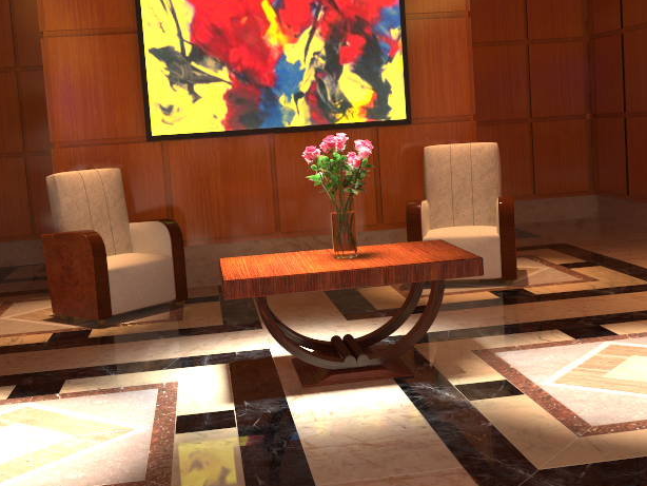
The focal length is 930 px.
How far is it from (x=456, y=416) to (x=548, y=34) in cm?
670

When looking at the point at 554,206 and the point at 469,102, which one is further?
the point at 554,206

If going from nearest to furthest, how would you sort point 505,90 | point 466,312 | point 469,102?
point 466,312, point 469,102, point 505,90

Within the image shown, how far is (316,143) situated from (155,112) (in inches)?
48.2

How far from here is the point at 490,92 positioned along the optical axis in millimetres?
9482

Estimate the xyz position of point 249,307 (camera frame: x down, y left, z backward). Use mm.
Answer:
(425, 491, -6220)

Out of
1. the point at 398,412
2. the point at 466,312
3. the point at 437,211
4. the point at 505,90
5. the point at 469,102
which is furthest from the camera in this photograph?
the point at 505,90

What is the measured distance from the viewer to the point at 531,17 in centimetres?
944

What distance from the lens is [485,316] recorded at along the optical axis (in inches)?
214

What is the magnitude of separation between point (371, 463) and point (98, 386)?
1.77 metres

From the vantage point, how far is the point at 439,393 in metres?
4.01

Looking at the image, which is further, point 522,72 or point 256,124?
point 522,72

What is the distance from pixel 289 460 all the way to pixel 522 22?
7.13 metres

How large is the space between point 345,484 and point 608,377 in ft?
5.02

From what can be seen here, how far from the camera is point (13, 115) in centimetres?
889

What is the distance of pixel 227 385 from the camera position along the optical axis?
4381 mm

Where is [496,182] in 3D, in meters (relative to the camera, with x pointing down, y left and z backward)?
(-0.43, -1.25, -6.70)

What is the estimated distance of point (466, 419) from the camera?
3.65 m

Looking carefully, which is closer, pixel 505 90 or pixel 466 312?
pixel 466 312

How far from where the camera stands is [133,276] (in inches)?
240

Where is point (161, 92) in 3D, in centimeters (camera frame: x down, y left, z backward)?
(-111, 119, -685)

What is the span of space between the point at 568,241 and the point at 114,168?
155 inches

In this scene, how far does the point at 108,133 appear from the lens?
22.6 ft
